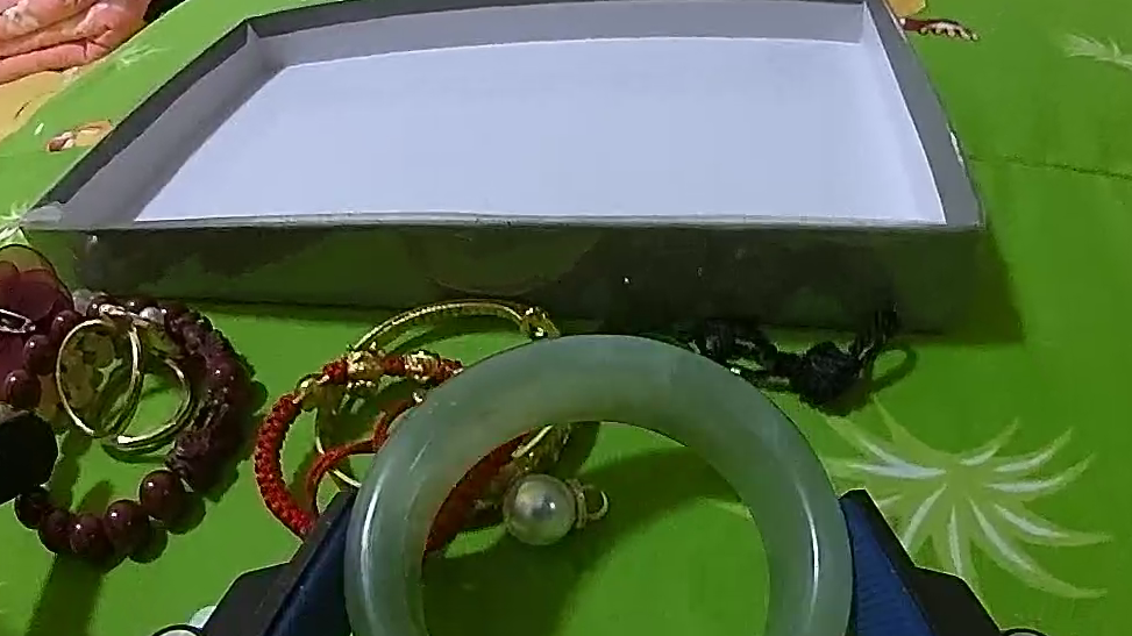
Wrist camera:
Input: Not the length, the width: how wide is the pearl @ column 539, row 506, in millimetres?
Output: About 14 mm.
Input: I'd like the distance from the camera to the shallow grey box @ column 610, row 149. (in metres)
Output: About 0.228 m.
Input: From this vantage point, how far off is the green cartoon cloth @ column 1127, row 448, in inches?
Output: About 5.1 in.
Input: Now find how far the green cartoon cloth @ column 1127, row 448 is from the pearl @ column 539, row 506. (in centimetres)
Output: About 13.0 cm.
